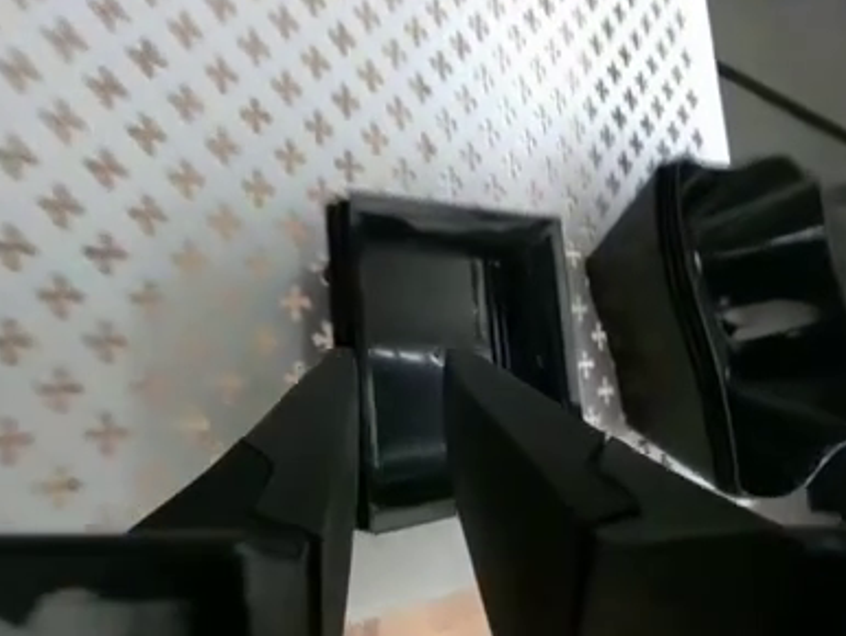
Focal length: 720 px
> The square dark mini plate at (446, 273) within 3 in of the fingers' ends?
Yes
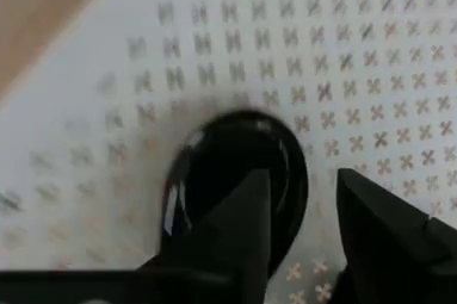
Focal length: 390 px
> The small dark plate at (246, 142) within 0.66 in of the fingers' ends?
No
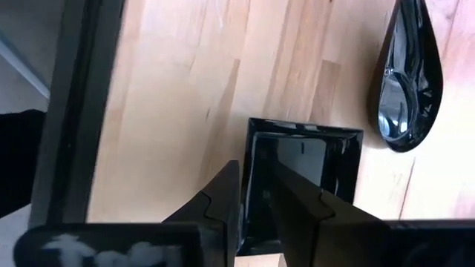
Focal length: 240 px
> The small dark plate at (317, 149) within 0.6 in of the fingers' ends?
No
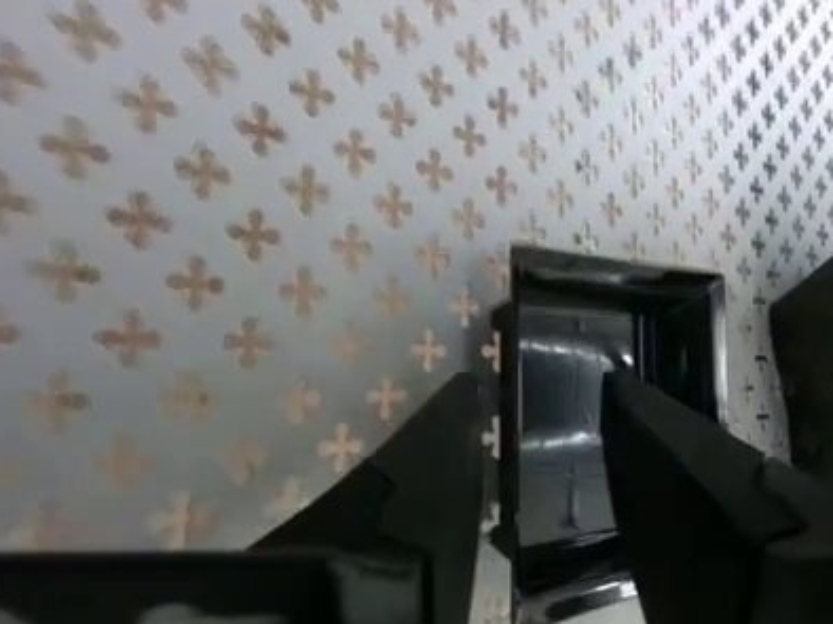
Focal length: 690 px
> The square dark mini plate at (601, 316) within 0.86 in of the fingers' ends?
No
